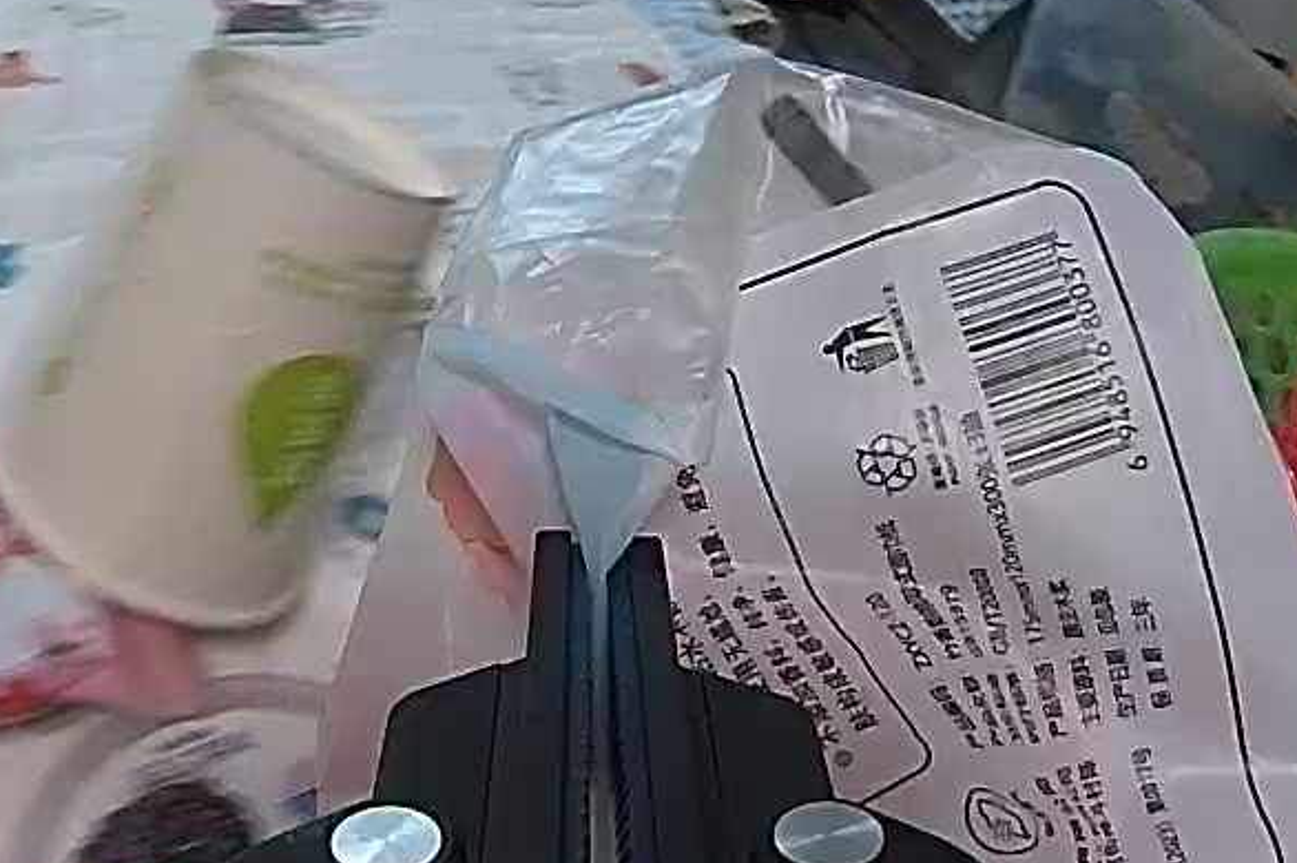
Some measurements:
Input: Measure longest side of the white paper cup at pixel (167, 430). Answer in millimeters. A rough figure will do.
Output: 97 mm
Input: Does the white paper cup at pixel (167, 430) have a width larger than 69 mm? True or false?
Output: false
